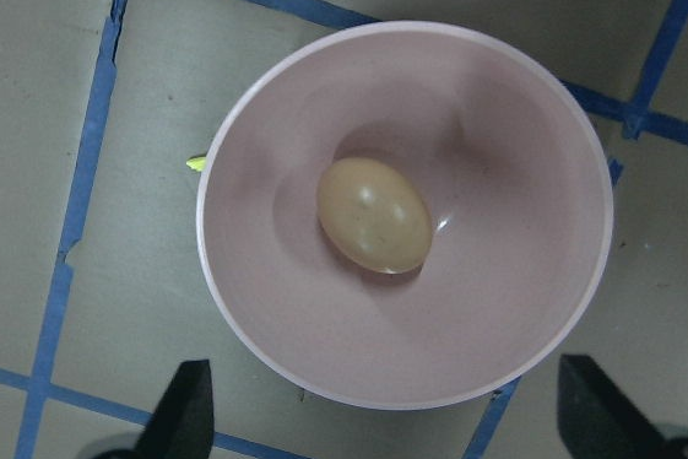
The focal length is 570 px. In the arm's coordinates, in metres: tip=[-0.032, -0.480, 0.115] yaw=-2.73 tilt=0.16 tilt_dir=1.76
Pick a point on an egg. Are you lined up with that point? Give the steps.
Egg: pixel (373, 212)
Where the gripper would land: (372, 254)
Offset right in the picture ≈ 0.000 m
Offset up in the picture ≈ 0.017 m
Picture right, in the arm's axes = (cos(yaw), sin(yaw)) = (cos(-2.73), sin(-2.73)) = (-0.916, -0.400)
Picture up, in the arm's axes = (-sin(yaw), cos(yaw)) = (0.400, -0.916)
Move = offset right × picture right + offset up × picture up = 0.000 × (-0.916, -0.400) + 0.017 × (0.400, -0.916) = (0.007, -0.016) m
Goal = tip + move = (-0.032, -0.480) + (0.007, -0.016) = (-0.025, -0.496) m
Length of the move = √(0.007² + (-0.016)²) = 0.017 m
Lined up (within 0.02 m)? 0.017 < 0.02, so yes
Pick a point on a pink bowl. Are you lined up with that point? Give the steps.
Pink bowl: pixel (438, 100)
Where the gripper would land: (372, 254)
Offset right in the picture ≈ 0.029 m
Offset up in the picture ≈ 0.063 m
Picture right, in the arm's axes = (cos(yaw), sin(yaw)) = (cos(-2.73), sin(-2.73)) = (-0.916, -0.400)
Picture up, in the arm's axes = (-sin(yaw), cos(yaw)) = (0.400, -0.916)
Move = offset right × picture right + offset up × picture up = 0.029 × (-0.916, -0.400) + 0.063 × (0.400, -0.916) = (-0.001, -0.069) m
Goal = tip + move = (-0.032, -0.480) + (-0.001, -0.069) = (-0.033, -0.549) m
Length of the move = √((-0.001)² + (-0.069)²) = 0.069 m
Lined up (within 0.02 m)? 0.069 ≥ 0.02, so no
